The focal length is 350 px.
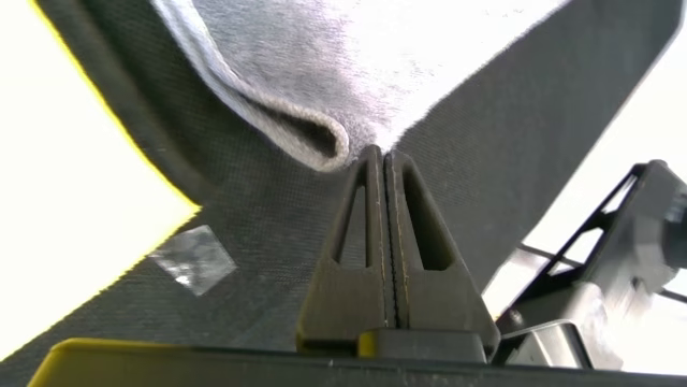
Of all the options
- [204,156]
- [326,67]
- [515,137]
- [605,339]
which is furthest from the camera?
[605,339]

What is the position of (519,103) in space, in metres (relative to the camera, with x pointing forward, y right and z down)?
(0.244, 0.129, -0.062)

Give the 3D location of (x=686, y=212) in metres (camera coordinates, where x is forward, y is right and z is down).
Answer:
(0.376, 0.382, 0.022)

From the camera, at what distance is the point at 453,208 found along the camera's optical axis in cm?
21.8

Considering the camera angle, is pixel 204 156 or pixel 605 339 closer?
pixel 204 156

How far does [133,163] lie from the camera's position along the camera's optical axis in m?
0.100

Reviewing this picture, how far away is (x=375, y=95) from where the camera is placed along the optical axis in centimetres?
16.4

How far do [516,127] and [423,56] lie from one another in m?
0.118

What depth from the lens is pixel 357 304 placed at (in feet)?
0.259

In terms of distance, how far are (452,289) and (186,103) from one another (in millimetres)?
101

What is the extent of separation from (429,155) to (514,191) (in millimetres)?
105

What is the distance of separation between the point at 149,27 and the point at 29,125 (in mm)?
42

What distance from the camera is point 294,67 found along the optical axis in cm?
13.7

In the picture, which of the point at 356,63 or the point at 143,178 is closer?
the point at 143,178

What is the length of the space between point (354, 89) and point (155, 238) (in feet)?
0.332

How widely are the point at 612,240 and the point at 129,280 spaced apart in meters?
0.428

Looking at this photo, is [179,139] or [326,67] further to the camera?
[326,67]

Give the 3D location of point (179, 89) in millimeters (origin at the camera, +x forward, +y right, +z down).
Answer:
(115, -52, -34)

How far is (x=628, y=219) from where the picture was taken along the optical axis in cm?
37.0

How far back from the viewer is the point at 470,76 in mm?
206

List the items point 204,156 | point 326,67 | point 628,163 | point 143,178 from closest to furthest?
point 143,178
point 204,156
point 326,67
point 628,163

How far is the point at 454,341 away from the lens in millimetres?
68

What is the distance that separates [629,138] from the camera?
392 mm
